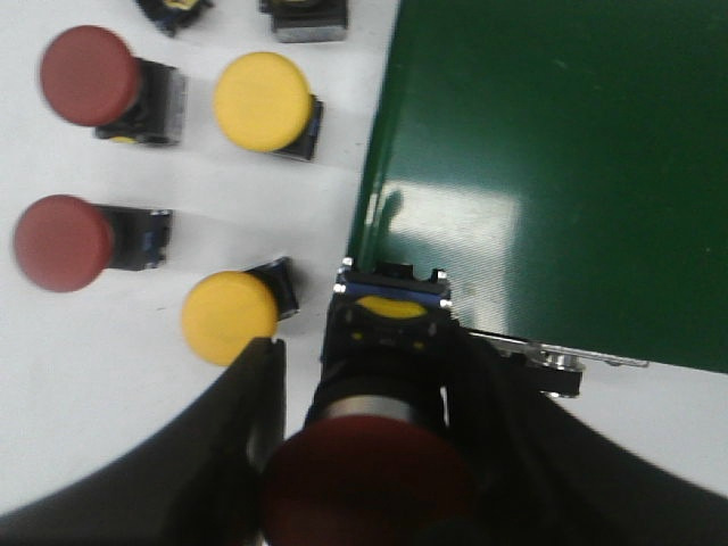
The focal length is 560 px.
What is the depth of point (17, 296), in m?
0.30
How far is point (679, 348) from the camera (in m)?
0.23
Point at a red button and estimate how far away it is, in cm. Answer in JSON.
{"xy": [89, 68], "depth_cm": 21.5}
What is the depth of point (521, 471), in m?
0.08
